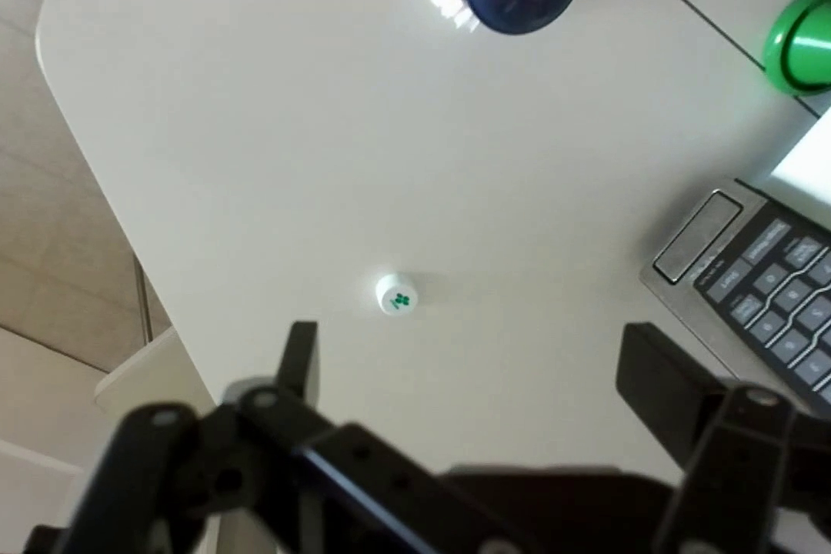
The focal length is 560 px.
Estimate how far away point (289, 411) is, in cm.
11.1
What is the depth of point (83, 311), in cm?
124.1
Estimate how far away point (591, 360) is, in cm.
48.9
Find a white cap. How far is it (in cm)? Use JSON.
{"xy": [397, 295], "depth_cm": 42.2}
